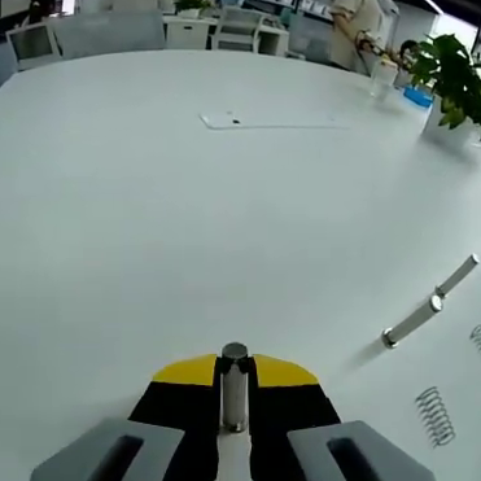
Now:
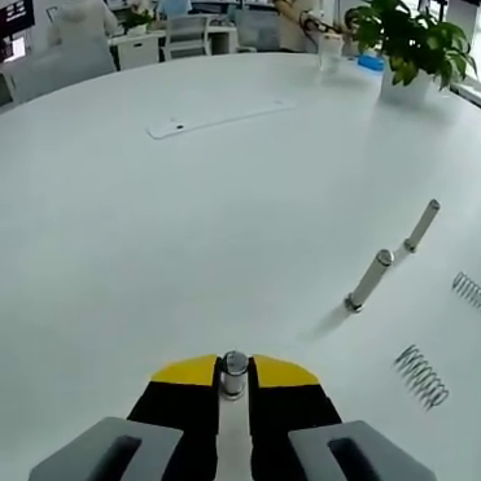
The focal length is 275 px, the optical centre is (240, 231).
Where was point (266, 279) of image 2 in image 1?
[313, 300]
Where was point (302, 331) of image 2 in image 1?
[341, 358]
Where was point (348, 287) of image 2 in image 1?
[385, 321]
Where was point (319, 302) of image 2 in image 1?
[359, 332]
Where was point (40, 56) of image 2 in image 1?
[89, 18]
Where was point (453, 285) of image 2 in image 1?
[471, 336]
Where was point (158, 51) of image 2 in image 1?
[207, 38]
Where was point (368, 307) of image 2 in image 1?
[400, 345]
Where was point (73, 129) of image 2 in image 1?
[118, 97]
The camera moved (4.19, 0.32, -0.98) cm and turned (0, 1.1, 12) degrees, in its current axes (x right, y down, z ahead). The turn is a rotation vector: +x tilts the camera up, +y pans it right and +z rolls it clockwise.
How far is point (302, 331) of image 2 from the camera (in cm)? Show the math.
Same point in image 1: (341, 358)
Lens distortion: too large to triangulate
Depth by eye ≈ 18.1 cm
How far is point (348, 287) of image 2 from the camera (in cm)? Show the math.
Same point in image 1: (385, 321)
Lens distortion: too large to triangulate
Depth by eye ≈ 20.8 cm
